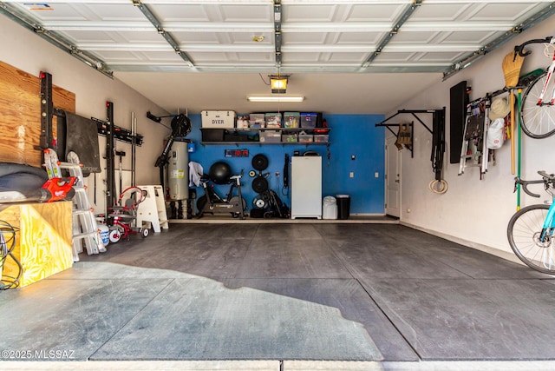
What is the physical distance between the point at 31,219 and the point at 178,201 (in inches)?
163

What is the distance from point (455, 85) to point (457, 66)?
0.98ft

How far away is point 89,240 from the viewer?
11.1 feet

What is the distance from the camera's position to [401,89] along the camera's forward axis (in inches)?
202

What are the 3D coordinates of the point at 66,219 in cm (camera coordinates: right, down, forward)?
(-246, 39, 289)

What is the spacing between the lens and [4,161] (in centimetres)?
264

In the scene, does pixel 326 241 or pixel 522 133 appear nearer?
pixel 522 133

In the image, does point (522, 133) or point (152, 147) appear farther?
point (152, 147)

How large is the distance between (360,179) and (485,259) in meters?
4.18

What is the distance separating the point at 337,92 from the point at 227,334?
199 inches

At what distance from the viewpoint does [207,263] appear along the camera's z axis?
9.91ft

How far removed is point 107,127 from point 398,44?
4.75 m

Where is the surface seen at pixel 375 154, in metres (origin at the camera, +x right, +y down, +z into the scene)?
(2.83, -0.90, 7.20)

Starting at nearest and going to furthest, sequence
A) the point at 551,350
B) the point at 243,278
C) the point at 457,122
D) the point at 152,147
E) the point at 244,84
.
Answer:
the point at 551,350, the point at 243,278, the point at 457,122, the point at 244,84, the point at 152,147

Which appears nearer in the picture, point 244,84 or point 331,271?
point 331,271

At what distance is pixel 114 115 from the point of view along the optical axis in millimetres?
4578

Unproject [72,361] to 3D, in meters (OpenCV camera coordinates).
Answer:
(-1.12, 0.96, 1.36)

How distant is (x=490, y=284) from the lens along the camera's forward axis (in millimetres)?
2371

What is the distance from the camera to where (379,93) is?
5418 millimetres

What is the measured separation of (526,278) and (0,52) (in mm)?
5924

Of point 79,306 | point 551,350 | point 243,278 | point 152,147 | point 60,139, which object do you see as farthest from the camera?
point 152,147

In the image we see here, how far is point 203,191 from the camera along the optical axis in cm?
717

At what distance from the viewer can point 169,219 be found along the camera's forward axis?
6.32 metres
